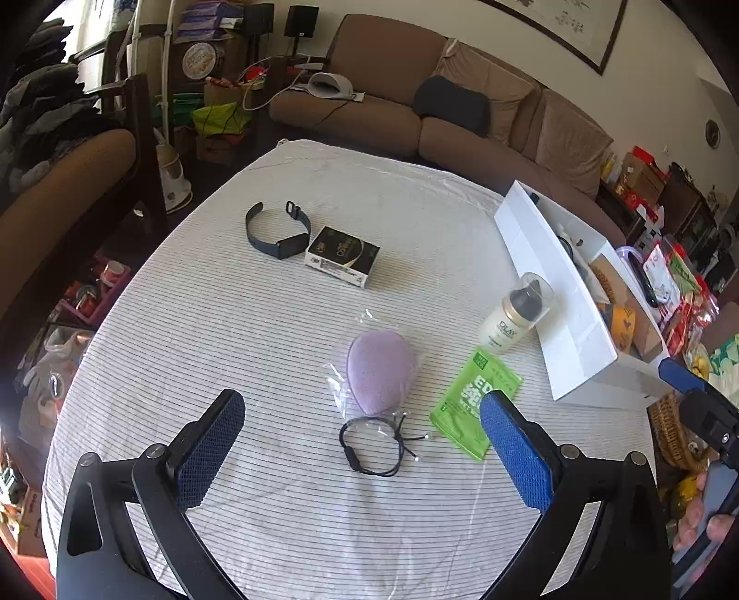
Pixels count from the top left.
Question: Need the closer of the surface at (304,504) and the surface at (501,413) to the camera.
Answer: The surface at (501,413), it seems.

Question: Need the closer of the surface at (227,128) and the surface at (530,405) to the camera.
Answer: The surface at (530,405), it seems.

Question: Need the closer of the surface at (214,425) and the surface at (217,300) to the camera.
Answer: The surface at (214,425), it seems.

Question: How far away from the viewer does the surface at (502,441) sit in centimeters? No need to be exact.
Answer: Looks like 9 cm.

